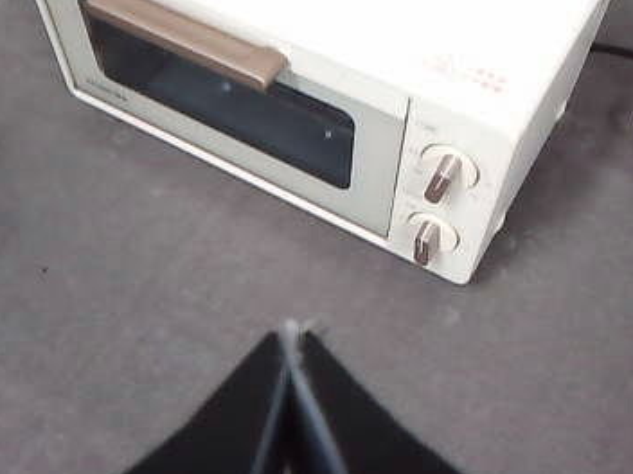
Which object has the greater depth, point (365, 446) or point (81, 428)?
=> point (81, 428)
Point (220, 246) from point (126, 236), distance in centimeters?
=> 7.4
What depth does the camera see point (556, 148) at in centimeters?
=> 68.3
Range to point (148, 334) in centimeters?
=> 58.6
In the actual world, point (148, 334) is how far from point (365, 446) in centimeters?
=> 51.2
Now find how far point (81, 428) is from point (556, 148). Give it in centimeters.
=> 43.3
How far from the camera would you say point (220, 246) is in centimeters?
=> 62.4
